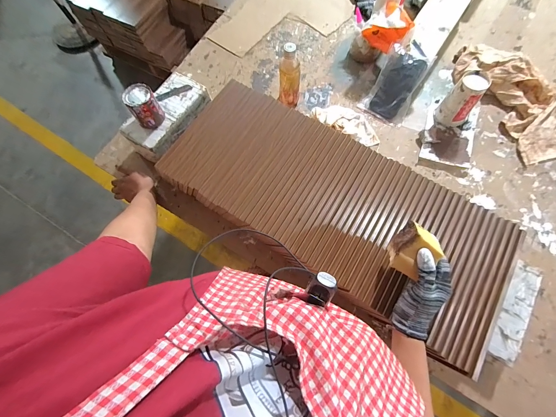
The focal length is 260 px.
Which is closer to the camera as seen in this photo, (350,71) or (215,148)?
(215,148)

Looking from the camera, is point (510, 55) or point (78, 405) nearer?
point (78, 405)

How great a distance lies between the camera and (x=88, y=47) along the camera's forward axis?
84.05 inches

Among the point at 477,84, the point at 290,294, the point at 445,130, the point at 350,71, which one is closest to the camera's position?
the point at 290,294

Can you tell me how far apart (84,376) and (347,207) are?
0.469m

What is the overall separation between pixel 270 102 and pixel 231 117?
10.6 cm

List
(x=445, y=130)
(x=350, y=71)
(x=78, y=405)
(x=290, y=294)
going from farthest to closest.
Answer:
(x=350, y=71)
(x=445, y=130)
(x=290, y=294)
(x=78, y=405)

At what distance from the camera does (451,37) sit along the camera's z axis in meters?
0.840

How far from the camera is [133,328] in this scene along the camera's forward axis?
20.7 centimetres

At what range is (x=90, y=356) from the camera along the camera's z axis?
0.572ft

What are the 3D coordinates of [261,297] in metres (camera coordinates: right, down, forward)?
(-0.017, 0.091, 0.265)

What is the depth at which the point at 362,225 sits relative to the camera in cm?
51.8

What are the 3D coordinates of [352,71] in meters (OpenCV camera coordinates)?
(0.234, -0.430, 0.805)

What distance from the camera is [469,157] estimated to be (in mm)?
683

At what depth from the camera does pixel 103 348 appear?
0.598ft

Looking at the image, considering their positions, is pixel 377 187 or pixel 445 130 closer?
pixel 377 187

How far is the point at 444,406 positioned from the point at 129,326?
161.5 cm

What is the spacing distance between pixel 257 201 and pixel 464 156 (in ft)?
1.901

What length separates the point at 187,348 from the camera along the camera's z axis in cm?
19.2

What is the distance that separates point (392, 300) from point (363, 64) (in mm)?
738

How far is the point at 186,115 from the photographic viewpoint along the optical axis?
655 mm

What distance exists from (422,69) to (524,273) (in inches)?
21.21

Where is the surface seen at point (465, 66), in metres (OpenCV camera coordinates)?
(0.554, -0.420, 0.753)
